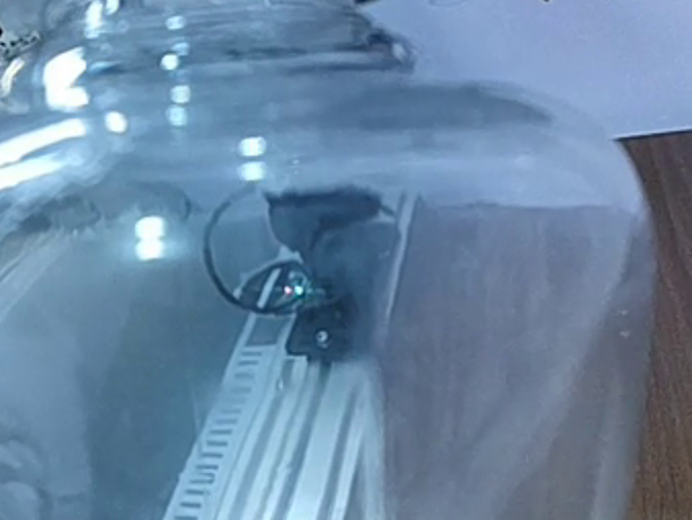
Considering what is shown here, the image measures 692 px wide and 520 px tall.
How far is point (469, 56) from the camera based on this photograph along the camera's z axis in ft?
2.134

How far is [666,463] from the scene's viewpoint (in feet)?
1.226

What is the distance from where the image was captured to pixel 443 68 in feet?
2.175

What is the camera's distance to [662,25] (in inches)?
23.42

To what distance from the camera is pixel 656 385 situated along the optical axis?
41.8 centimetres

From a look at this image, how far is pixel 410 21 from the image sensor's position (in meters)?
0.638

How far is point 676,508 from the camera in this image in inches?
13.76

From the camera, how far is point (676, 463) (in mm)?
371

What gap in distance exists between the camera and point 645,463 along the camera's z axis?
37.8 cm
